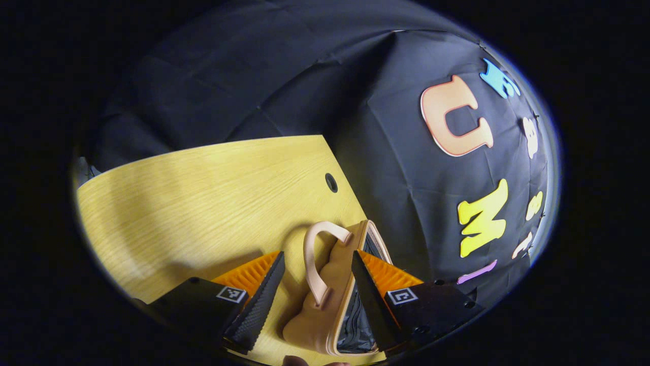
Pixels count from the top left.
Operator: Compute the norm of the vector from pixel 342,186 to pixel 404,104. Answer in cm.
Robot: around 34.7 centimeters
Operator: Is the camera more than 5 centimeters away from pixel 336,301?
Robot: yes
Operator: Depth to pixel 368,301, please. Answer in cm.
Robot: around 7.7 centimeters
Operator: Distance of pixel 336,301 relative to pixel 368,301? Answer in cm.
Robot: around 7.1 centimeters
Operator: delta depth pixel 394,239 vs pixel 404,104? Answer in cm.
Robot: around 17.7 centimeters
